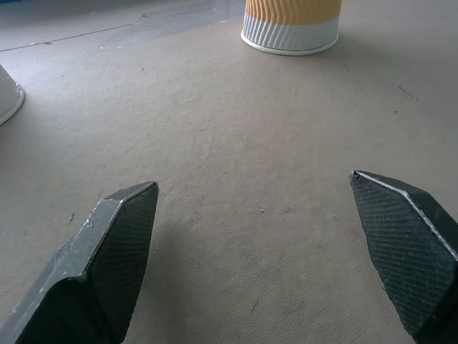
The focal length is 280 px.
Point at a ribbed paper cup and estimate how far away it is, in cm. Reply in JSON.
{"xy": [279, 26], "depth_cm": 19.2}
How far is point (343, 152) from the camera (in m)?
0.127
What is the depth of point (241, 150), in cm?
13.0
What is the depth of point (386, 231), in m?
0.080
